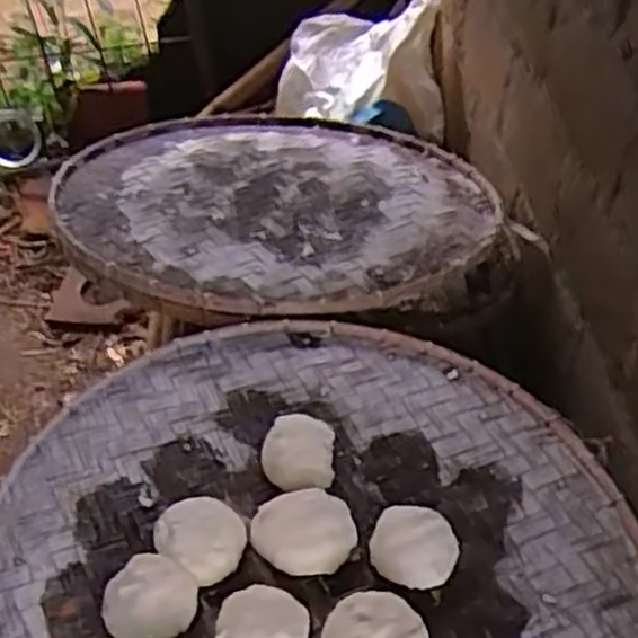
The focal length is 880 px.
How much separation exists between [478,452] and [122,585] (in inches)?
17.47

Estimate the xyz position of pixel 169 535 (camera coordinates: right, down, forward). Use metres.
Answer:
(-0.154, 0.223, 0.882)

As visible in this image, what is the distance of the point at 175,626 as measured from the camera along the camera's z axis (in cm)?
82.4

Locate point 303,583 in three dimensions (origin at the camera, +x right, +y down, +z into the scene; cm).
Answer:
(-1.6, 27.4, 88.8)

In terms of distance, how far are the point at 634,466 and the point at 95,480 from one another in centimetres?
66.6

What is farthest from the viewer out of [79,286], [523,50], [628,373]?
[79,286]

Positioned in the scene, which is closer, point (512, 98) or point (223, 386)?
point (223, 386)

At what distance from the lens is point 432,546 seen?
89.6 cm

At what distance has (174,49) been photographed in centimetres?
217.5

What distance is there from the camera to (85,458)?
965 mm

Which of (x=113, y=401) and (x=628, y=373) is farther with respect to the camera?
(x=628, y=373)

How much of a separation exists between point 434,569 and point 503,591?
78 mm

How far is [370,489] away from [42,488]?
1.186 feet

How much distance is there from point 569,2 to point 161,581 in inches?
36.23

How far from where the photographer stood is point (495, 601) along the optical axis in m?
0.892

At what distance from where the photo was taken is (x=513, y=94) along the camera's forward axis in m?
1.469

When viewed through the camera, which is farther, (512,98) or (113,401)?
(512,98)

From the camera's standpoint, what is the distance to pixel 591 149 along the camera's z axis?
1.218m

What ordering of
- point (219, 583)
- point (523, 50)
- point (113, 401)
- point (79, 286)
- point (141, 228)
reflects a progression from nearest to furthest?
point (219, 583), point (113, 401), point (141, 228), point (523, 50), point (79, 286)

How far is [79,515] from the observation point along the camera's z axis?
0.909 metres

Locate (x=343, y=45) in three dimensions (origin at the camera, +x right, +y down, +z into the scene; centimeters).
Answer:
(5.0, -57.2, 193.1)

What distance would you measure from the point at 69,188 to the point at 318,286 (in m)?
0.438

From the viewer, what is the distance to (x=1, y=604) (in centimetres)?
82.9
